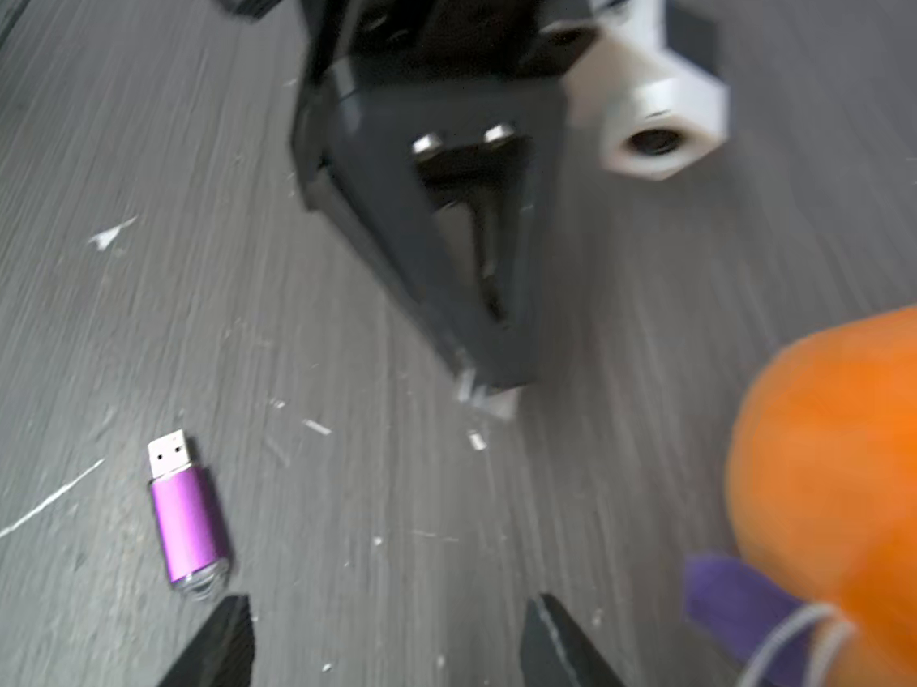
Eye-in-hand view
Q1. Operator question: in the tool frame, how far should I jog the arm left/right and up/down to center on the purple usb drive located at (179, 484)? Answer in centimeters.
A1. Go 7.3 centimeters to the left and 4.1 centimeters down.

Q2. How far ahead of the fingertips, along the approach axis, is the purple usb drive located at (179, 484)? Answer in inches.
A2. About 2.9 inches.

